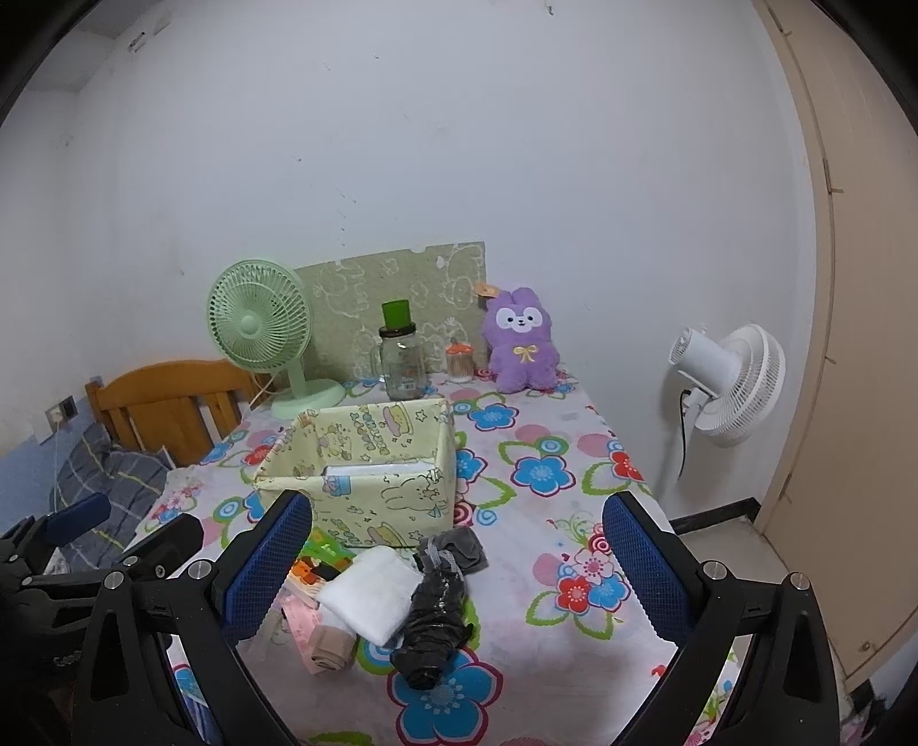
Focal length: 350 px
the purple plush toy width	11.9 cm
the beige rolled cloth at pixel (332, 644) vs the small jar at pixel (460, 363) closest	the beige rolled cloth
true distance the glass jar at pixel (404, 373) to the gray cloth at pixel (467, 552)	43.9 cm
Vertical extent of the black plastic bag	4.4 cm
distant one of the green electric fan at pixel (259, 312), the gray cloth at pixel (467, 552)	the green electric fan
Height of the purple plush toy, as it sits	15.1 cm
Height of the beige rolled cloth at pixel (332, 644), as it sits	2.9 cm
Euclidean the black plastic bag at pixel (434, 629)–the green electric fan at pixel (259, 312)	54.4 cm
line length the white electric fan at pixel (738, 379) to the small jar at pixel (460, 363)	60.4 cm
